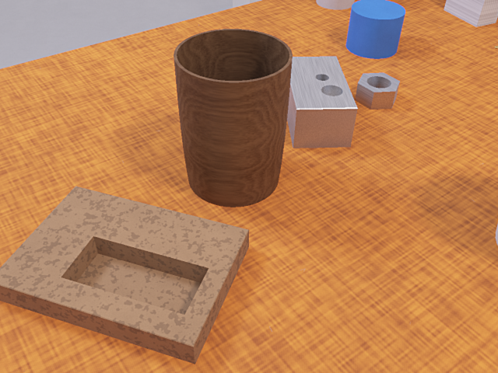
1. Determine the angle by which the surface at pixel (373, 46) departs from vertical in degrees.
0 degrees
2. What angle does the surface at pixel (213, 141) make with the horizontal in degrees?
89 degrees
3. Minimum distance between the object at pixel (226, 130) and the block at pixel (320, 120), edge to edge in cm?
2.7 centimetres
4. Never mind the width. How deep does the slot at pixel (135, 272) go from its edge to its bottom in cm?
1.8 centimetres
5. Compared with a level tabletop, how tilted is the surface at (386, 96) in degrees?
90 degrees
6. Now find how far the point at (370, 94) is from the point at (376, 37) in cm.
11.4 centimetres
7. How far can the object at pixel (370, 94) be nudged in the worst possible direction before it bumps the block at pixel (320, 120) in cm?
2.1 centimetres
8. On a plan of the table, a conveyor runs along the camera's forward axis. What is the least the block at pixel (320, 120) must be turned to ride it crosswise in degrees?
87 degrees
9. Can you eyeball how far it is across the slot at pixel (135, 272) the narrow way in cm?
3.9 centimetres
